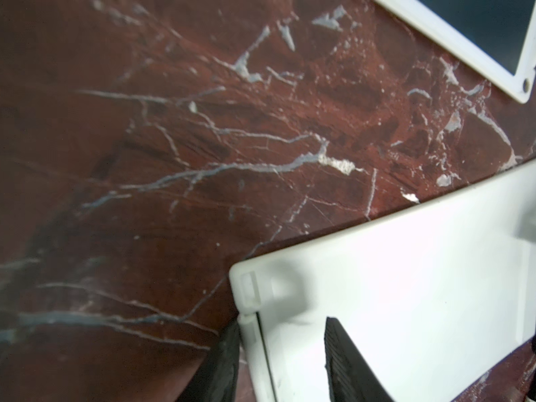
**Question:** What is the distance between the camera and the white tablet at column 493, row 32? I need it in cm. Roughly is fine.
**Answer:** 13 cm

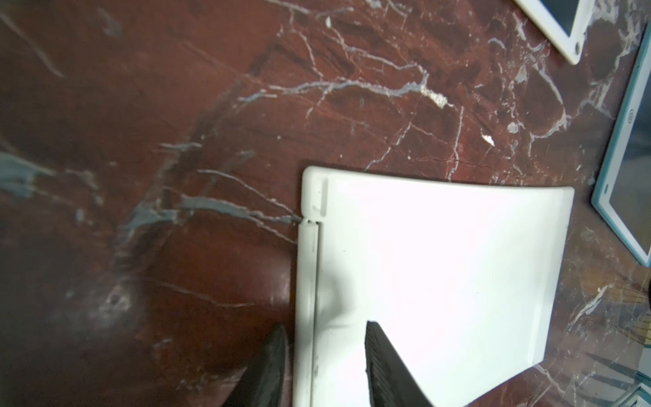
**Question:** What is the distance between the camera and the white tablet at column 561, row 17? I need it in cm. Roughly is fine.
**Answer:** 15 cm

